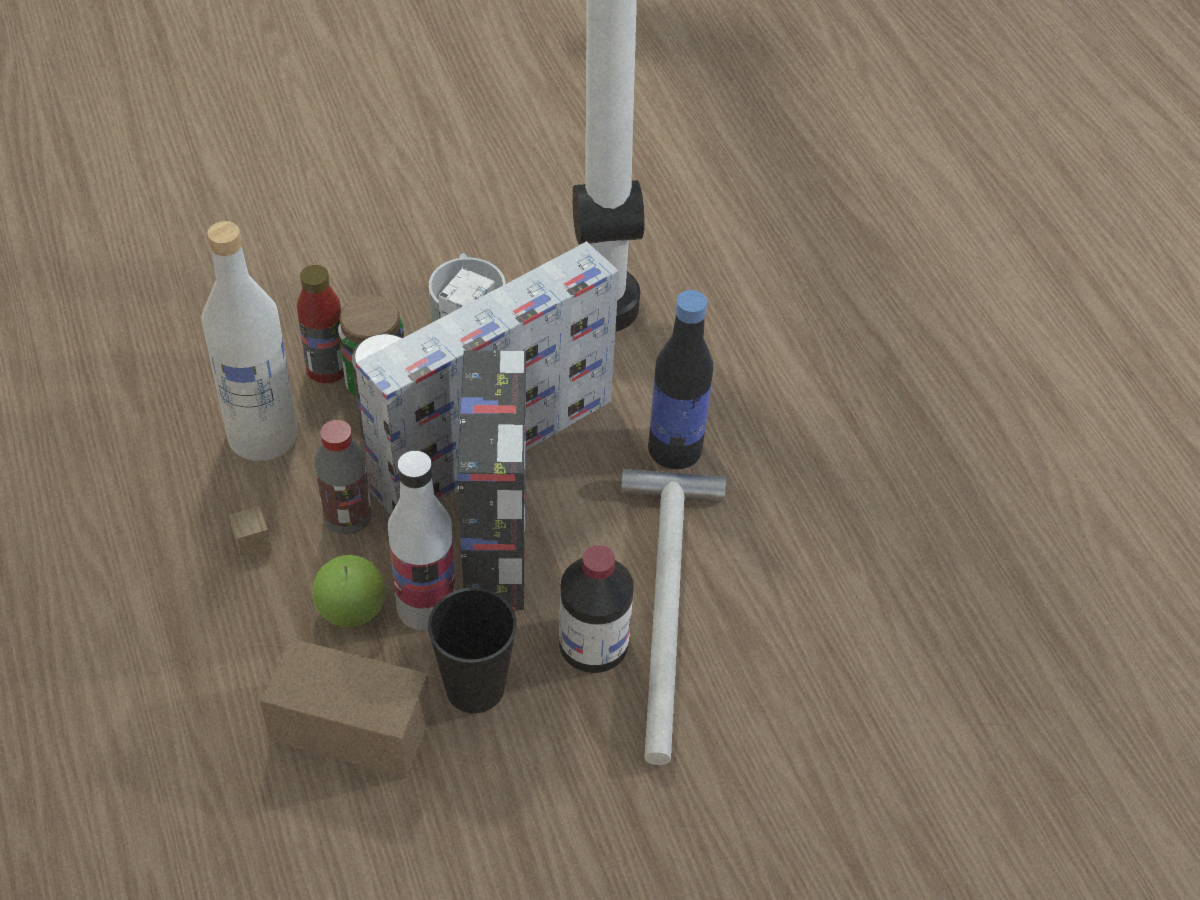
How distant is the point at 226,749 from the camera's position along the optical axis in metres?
1.547

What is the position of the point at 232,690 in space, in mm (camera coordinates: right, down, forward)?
(-356, 233, 1587)

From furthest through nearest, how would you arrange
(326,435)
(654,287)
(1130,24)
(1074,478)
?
(1130,24) > (654,287) > (1074,478) > (326,435)

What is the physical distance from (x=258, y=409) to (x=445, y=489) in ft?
0.694

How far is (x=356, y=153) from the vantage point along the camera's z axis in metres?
2.083

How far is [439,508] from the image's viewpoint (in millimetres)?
1527

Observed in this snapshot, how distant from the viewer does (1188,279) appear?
78.50 inches

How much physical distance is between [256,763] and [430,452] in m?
0.353

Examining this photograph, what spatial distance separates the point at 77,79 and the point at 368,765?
3.624 ft

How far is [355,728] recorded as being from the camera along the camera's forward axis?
148.5 cm

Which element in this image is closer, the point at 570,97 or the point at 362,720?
the point at 362,720

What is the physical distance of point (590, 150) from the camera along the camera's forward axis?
1.738m

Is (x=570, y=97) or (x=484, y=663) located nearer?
(x=484, y=663)

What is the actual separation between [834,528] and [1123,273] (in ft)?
1.823

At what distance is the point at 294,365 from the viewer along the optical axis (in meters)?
1.854

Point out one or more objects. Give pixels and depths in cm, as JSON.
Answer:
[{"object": "block", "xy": [250, 531], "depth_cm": 166.7}]

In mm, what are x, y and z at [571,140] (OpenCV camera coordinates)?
(-37, -400, 2114)

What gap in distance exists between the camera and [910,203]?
2.062 metres
